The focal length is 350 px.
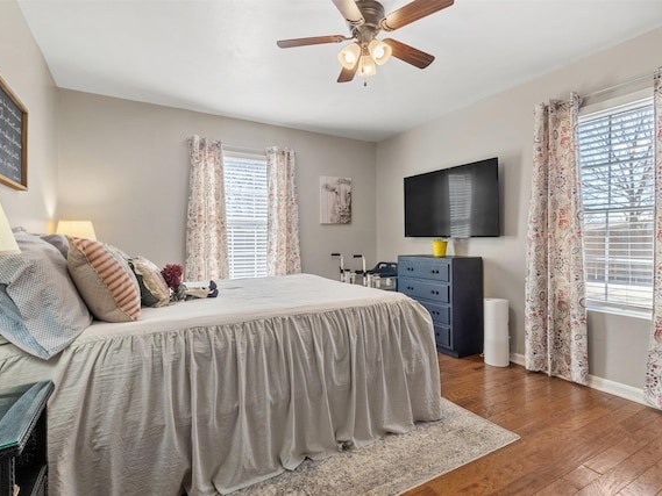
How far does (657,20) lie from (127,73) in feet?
13.0

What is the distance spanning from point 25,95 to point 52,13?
0.55m

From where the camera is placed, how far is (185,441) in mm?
1543

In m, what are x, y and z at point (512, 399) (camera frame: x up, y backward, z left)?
(-1.09, -2.54, -1.30)

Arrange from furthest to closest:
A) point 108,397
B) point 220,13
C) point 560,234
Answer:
point 560,234 → point 220,13 → point 108,397

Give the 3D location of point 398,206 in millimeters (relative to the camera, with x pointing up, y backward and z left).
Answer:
(568, -4785, -912)

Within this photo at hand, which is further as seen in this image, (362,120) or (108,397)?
(362,120)

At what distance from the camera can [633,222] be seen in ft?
8.52

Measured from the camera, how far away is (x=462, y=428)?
6.95 feet

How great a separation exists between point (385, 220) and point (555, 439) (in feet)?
11.1

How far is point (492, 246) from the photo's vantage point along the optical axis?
11.7 ft

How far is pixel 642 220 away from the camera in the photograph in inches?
100

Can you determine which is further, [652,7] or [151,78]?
[151,78]

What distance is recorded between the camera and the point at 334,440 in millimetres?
1880

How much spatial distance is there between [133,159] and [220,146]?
895mm

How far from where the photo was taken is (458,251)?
3.92 m

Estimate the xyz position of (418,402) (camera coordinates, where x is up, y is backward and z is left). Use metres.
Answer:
(-0.95, -2.17, -0.54)

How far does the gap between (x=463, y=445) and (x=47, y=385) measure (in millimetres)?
1950

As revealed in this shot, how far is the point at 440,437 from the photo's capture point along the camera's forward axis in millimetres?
2025

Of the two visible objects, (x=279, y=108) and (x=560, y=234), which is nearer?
(x=560, y=234)

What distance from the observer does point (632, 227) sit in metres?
2.60

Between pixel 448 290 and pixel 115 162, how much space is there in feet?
11.6

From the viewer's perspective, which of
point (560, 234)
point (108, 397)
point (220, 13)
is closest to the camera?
point (108, 397)
